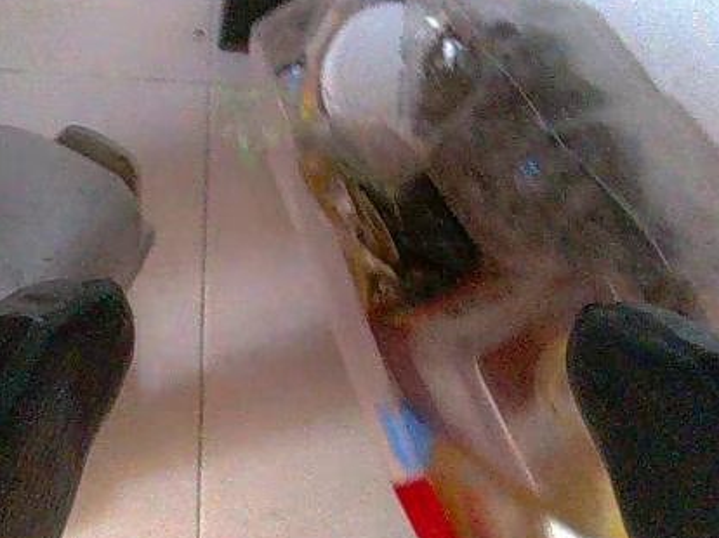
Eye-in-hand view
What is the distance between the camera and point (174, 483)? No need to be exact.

21 inches.

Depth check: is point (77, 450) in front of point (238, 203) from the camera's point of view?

Yes.

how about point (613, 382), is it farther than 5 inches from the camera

No.

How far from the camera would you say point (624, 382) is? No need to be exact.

4 inches.

